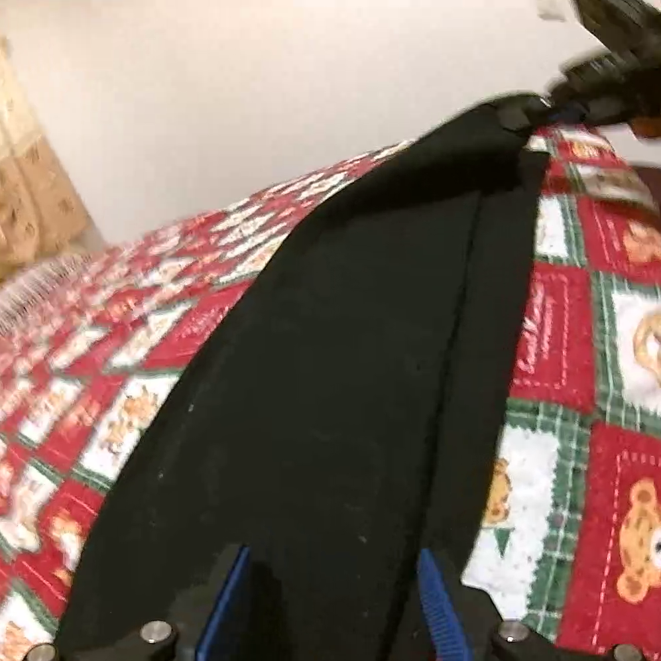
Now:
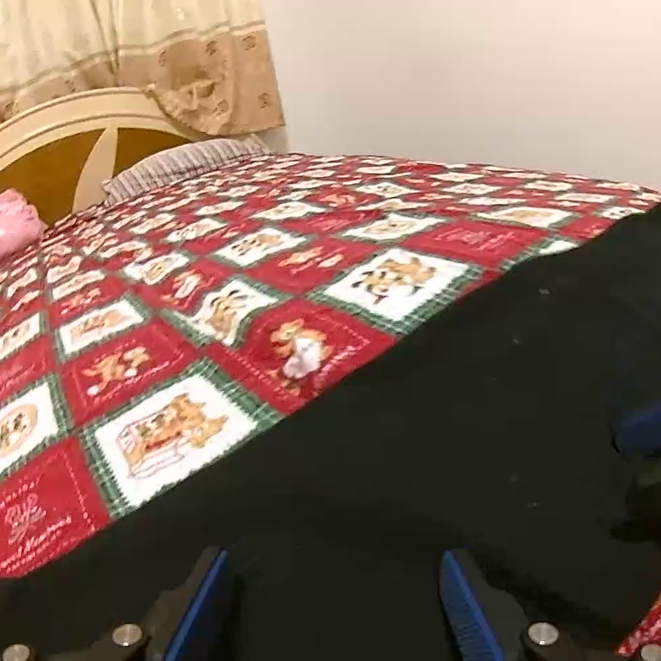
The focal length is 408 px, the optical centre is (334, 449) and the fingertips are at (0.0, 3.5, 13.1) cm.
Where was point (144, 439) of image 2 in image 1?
out of view
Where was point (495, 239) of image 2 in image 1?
[222, 315]
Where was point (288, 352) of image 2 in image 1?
[62, 549]
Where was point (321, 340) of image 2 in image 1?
[78, 533]
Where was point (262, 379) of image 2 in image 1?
[49, 587]
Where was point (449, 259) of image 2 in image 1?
[172, 372]
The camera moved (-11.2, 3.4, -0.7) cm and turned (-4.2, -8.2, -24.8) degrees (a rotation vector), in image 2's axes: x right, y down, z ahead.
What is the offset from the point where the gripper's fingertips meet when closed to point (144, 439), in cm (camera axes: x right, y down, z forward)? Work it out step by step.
Match in image 1: out of view, so can't triangulate
Depth ≈ 19.4 cm
Right of the camera ≈ -9.7 cm
Down from the camera ≈ -0.5 cm
Offset = (right, down, depth) - fingertips = (-9.7, -0.5, 19.4) - (0.0, 3.5, 13.1) = (-9.7, -4.0, 6.3) cm
If I closed now, would that point be between the fingertips? no
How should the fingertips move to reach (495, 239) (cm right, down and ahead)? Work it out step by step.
Match in image 1: (222, 315)
Lens distortion: too large to triangulate
Depth ≈ 26.1 cm
Right of the camera ≈ 12.2 cm
Down from the camera ≈ -15.9 cm
Offset = (right, down, depth) - fingertips = (12.2, -15.9, 26.1) - (0.0, 3.5, 13.1) = (12.2, -19.4, 13.0) cm
If I closed now, would that point be between the fingertips? no
